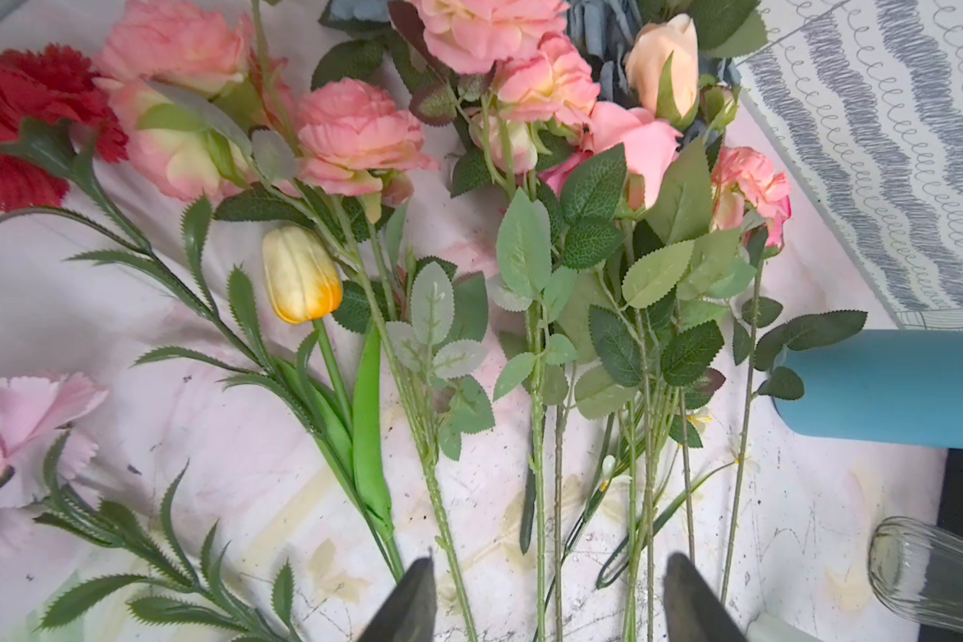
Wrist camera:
Q1. lateral/vertical alignment correction for the yellow tulip at pixel 302,279
Round it. Spell it out.
A1. Left by five inches; up by zero inches.

Q2. How far must I push the gripper forward so the fingertips line up with the yellow tulip at pixel 302,279? Round it. Spell it out.
A2. Six inches.

